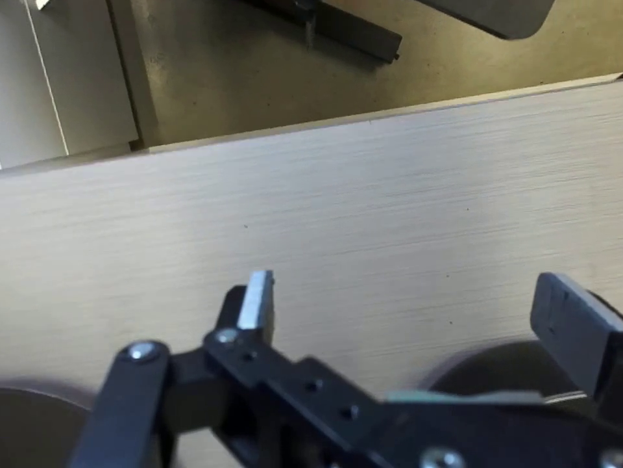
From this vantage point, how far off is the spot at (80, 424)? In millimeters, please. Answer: 452 millimeters
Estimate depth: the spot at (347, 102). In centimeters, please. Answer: 136.3 centimeters
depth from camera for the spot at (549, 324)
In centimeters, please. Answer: 15.0 centimeters
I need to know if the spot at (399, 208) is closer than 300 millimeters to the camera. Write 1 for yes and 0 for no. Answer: 0
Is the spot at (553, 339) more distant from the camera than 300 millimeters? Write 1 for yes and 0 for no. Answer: 0
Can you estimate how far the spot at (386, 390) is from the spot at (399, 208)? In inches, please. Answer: 7.1 inches
